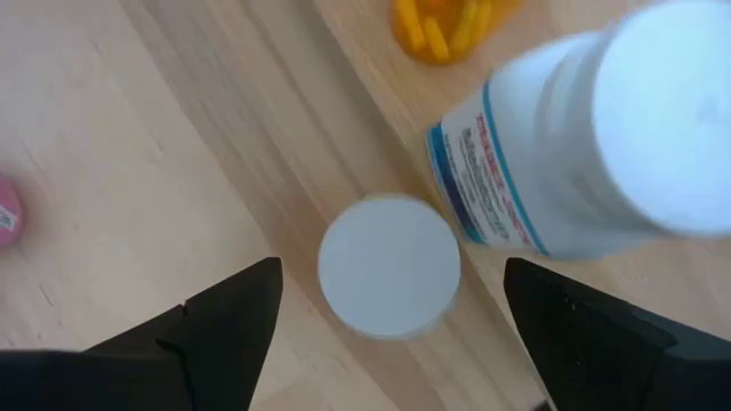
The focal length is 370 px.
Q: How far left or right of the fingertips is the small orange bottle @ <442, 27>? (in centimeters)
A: Maybe 1.8 centimeters right.
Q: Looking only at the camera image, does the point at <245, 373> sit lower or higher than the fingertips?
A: In the camera image, the point at <245, 373> appears lower than the fingertips.
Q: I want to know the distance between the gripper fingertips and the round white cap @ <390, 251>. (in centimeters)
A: Estimated at 0.8 centimeters.
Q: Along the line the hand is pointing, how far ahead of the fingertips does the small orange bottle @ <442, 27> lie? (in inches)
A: The small orange bottle @ <442, 27>: 2.1 inches.
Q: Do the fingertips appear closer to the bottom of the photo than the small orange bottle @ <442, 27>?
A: Yes.
